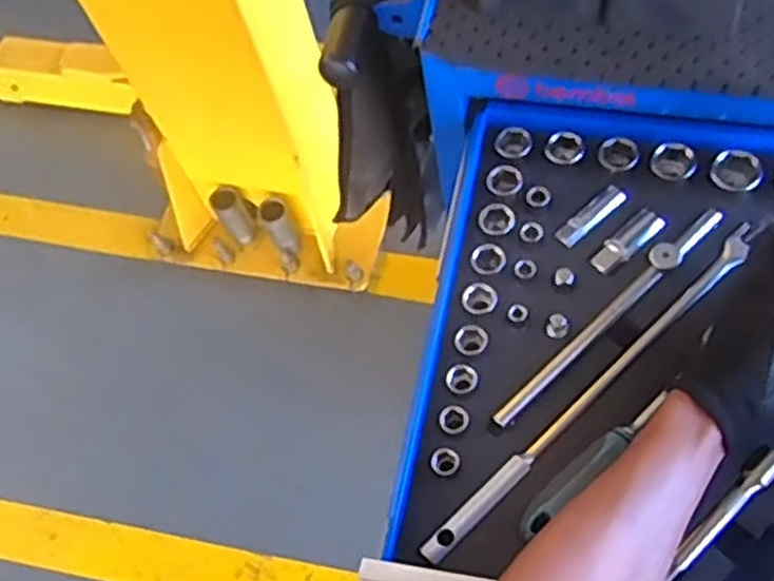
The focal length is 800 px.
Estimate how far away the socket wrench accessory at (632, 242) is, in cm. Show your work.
Endpoints: (595, 270), (658, 216)
True size ≈ 6.6 cm
Size in the image = √((658 − 595)² + (270 − 216)²) = 83 px
Distance = focal length × true size ÷ size in the image = 800 × 6.6 ÷ 83 = 63.6 cm
